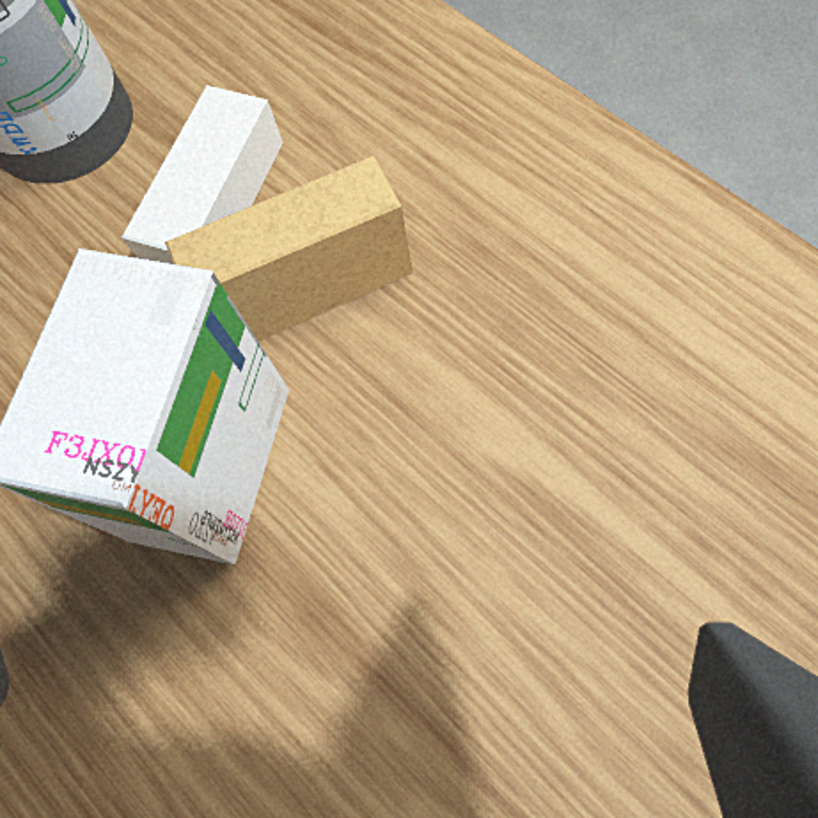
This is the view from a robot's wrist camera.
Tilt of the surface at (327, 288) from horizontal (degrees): 90
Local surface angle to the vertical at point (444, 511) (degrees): 90
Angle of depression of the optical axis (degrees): 69
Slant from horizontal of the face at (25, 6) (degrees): 90
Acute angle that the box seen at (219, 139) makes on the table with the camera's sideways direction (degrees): 71
